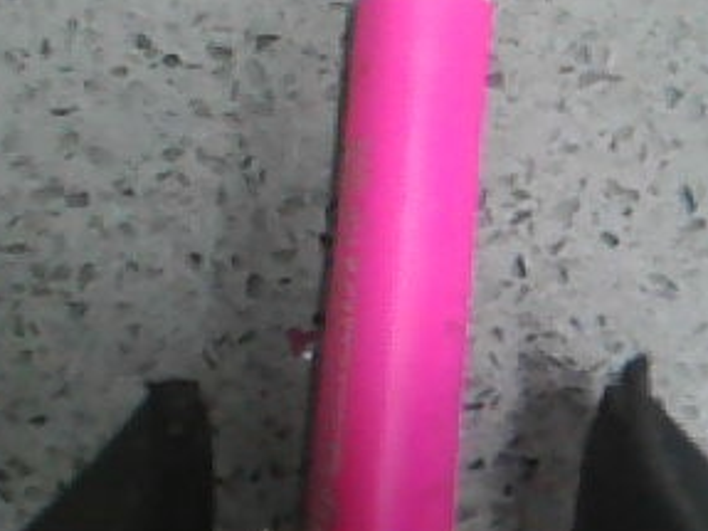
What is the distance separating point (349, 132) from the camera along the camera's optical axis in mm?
134

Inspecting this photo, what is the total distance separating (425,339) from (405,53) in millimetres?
31

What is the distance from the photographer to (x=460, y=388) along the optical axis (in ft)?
0.421

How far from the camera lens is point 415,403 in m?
0.124

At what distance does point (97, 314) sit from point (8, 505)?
0.022 metres

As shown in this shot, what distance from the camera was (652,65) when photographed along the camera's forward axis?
141 mm

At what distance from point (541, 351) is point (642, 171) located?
2.4cm

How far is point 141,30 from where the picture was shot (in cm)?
15.0

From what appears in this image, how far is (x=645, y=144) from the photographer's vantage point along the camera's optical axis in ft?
0.459

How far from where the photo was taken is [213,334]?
14.2 cm

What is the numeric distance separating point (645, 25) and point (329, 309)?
0.051 metres

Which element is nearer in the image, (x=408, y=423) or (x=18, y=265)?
(x=408, y=423)

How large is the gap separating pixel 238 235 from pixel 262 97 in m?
0.017

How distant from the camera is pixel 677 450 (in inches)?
3.93

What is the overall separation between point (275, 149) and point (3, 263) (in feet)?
0.113

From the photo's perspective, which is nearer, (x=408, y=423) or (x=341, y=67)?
(x=408, y=423)

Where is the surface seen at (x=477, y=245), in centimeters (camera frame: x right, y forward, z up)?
(1.4, 14.0, 0.2)

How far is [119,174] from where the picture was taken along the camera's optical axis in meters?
0.147

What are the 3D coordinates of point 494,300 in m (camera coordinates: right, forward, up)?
(0.016, 0.139, -0.004)

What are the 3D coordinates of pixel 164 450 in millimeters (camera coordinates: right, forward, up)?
(-15, 99, -14)

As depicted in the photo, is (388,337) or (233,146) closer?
(388,337)
